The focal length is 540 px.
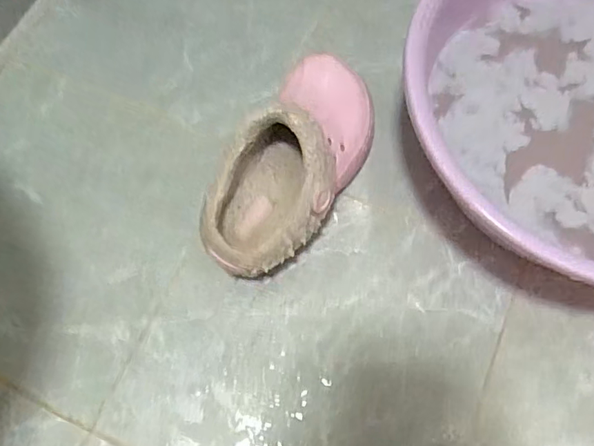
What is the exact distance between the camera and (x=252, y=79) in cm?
60.0

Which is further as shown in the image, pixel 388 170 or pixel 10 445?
pixel 388 170

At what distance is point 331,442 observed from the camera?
18.56 inches

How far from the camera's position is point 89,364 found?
0.491 meters

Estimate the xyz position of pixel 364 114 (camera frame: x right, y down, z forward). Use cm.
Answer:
(6.7, -10.7, 53.3)

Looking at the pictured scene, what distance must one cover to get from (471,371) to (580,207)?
17.2cm

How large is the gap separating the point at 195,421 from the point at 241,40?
0.409 m

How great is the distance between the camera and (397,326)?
19.69 inches

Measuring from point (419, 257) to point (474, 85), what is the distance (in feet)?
0.568

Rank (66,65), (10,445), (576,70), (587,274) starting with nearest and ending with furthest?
1. (587,274)
2. (10,445)
3. (576,70)
4. (66,65)

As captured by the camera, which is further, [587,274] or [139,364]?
[139,364]

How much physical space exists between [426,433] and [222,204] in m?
0.270

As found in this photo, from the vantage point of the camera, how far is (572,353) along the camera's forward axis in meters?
0.491

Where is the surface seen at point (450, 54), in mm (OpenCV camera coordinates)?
(151, -165, 531)

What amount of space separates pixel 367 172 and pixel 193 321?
0.230m

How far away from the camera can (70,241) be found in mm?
533

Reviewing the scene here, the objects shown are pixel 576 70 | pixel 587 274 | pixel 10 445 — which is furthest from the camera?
pixel 576 70

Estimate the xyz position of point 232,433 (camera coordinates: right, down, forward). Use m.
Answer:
(-0.056, 0.183, 0.470)

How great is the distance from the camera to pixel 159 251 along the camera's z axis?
20.87 inches

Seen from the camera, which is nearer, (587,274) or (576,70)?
(587,274)

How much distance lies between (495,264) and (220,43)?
1.250ft

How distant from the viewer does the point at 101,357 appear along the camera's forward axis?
49.1 cm

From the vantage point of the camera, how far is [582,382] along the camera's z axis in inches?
18.97
